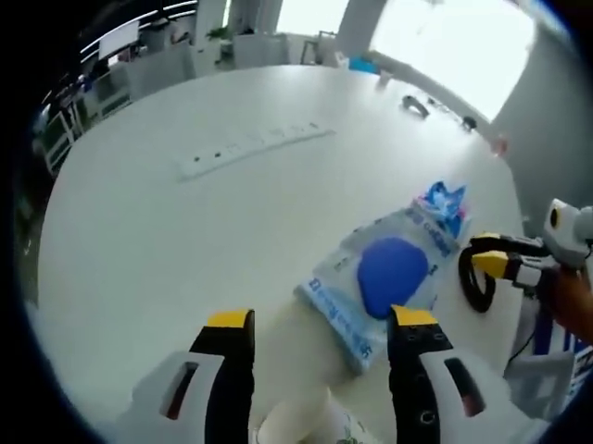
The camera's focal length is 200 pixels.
Which is the closer of the two, the flush power strip seen at (250, 148) or the worktop seen at (167, 240)? -> The worktop is in front.
Which is the closer of the two, the spot at pixel (418, 139) or the spot at pixel (243, 127)? -> The spot at pixel (243, 127) is in front.
Which is the closer of the two, the spot at pixel (483, 224) or the spot at pixel (261, 215)? -> The spot at pixel (261, 215) is in front.
Which is the closer of the two, the spot at pixel (440, 142) or the spot at pixel (326, 121)? -> The spot at pixel (326, 121) is in front.
Judging from the image, how far is the worktop seen at (167, 240) from the flush power strip seen at (250, 148)? No need to be exact. -> My estimate is 0.19 m.
From where this photo was taken, how far away is the spot at pixel (468, 188)? No need to be exact. -> About 0.39 m from the camera.
